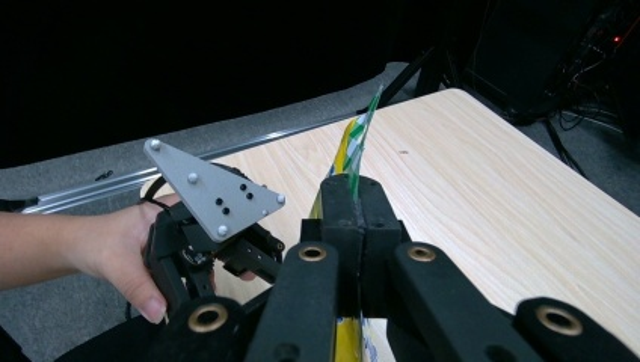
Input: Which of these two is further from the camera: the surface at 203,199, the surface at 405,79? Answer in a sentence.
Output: Of the surface at 203,199 and the surface at 405,79, the one farther from the camera is the surface at 405,79.
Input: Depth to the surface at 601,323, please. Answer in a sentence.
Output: The depth of the surface at 601,323 is 35.1 centimetres.
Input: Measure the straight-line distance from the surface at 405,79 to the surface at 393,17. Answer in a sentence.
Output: The distance from the surface at 405,79 to the surface at 393,17 is 25.8 centimetres.
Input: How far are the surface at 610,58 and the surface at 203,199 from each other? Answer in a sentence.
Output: The distance from the surface at 610,58 to the surface at 203,199 is 194.7 centimetres.
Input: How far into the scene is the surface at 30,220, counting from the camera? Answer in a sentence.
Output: The surface at 30,220 sits 26.6 centimetres from the camera.
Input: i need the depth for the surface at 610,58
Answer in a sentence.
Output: The surface at 610,58 has a depth from the camera of 145.7 centimetres.
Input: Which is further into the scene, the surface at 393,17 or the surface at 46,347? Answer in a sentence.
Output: Between the surface at 393,17 and the surface at 46,347, the more distant from the lens is the surface at 393,17.
